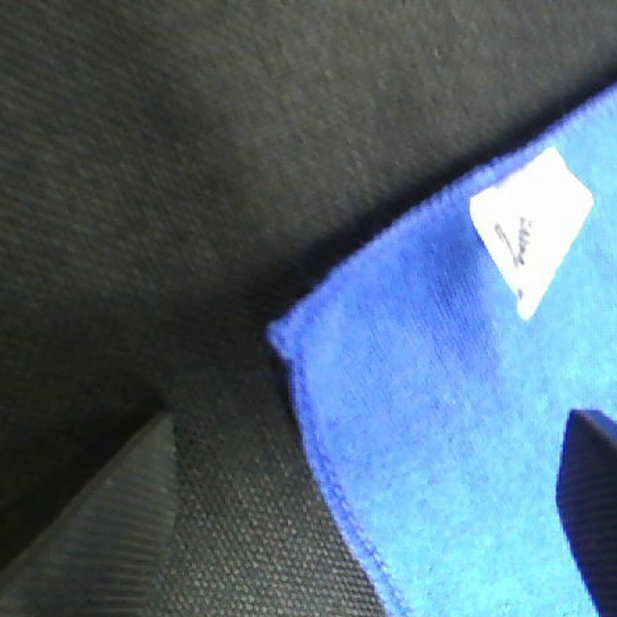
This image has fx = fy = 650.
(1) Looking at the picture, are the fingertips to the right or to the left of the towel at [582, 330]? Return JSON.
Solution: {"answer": "left"}
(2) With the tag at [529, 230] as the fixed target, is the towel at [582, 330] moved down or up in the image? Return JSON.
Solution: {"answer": "up"}
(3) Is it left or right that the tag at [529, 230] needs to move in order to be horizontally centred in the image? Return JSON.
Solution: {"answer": "left"}
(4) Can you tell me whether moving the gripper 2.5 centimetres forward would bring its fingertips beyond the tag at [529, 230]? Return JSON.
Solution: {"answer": false}
